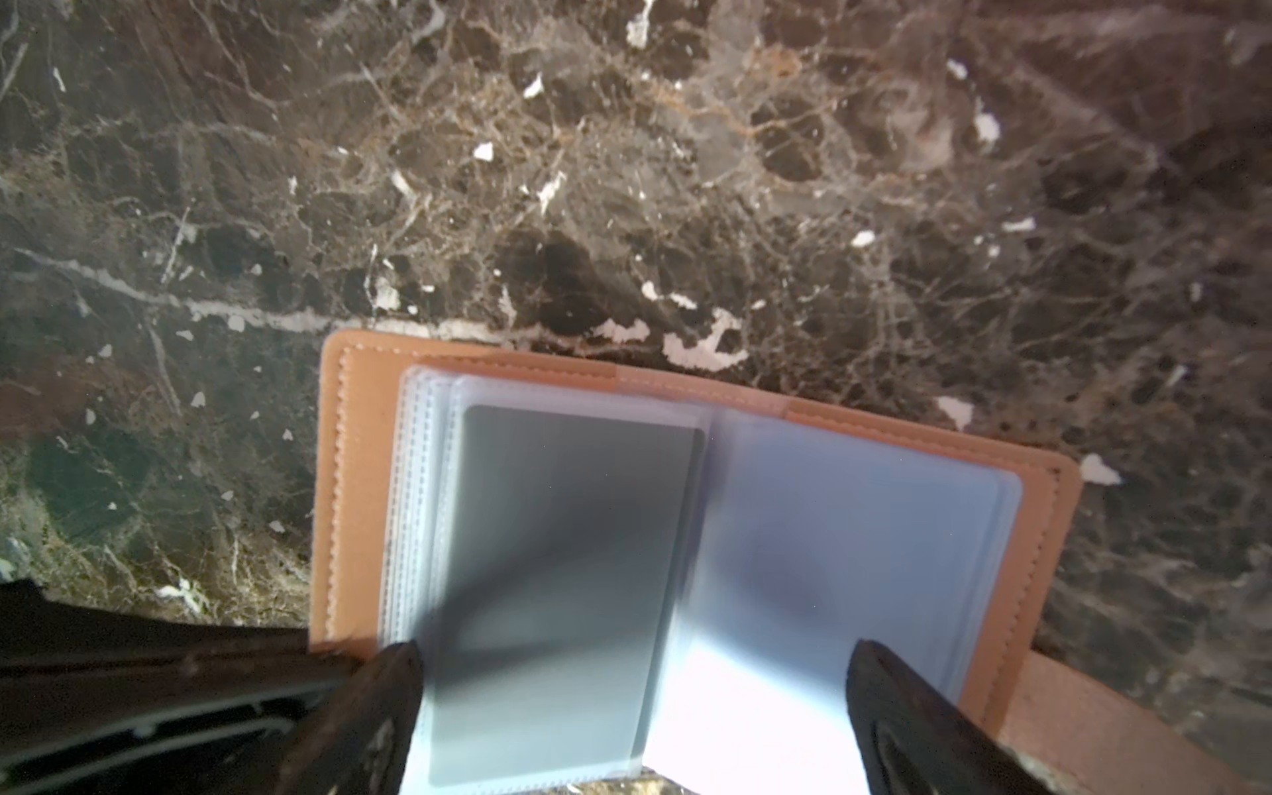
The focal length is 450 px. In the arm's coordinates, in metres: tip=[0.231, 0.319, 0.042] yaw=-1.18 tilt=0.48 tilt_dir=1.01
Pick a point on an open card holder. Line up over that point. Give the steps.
Open card holder: pixel (352, 482)
Going straight down, the gripper lands at: (648, 630)
Offset right in the picture ≈ -0.053 m
Offset up in the picture ≈ 0.038 m
Picture right, in the arm's axes = (cos(yaw), sin(yaw)) = (cos(-1.18), sin(-1.18)) = (0.381, -0.925)
Picture up, in the arm's axes = (-sin(yaw), cos(yaw)) = (0.925, 0.381)
Move = offset right · picture right + offset up · picture up = -0.053 · (0.381, -0.925) + 0.038 · (0.925, 0.381) = (0.015, 0.064) m
New position = tip + move = (0.231, 0.319) + (0.015, 0.064) = (0.246, 0.383) m
Length of the move = √(0.015² + 0.064²) = 0.066 m
Already lined up (within 0.02 m)? 0.066 ≥ 0.02, so no
